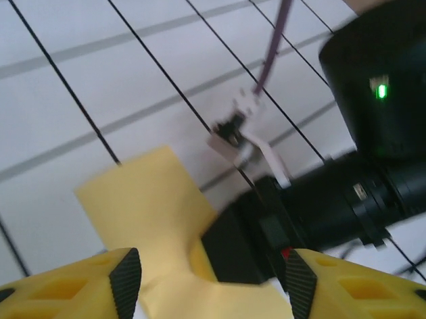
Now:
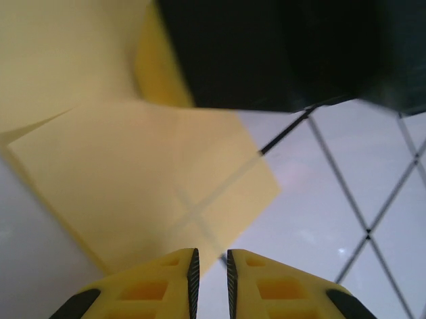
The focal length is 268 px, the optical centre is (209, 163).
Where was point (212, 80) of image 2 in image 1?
[219, 259]
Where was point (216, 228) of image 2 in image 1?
out of view
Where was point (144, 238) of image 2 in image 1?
out of view
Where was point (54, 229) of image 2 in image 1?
out of view
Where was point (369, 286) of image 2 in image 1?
out of view
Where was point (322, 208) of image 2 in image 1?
hidden
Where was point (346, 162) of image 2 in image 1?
hidden
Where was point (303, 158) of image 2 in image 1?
hidden
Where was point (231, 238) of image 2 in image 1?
out of view
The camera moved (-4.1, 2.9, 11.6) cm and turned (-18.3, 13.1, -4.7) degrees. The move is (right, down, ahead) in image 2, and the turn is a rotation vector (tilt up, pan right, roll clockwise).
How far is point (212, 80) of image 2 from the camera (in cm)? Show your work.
Match in image 1: (219, 259)
Lens distortion: small
Corrected for the turn = (219, 259) rotated by (18.3, -13.1, 4.7) degrees = (154, 168)
Shift in y = 168 - 80 = 88 px
Pixels from centre = 168 - 163 = 5 px
Depth = (focal length × move down - pixels from centre × move ahead) / shift = (268 × 2.9 - 5 × 11.6) / 88 = (777.2 - 58) / 88 = 719.2 / 88 = 8.2 cm
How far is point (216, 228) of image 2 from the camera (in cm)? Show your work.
Match in image 1: out of view, so can't triangulate
Depth by eye ≈ 13.1 cm
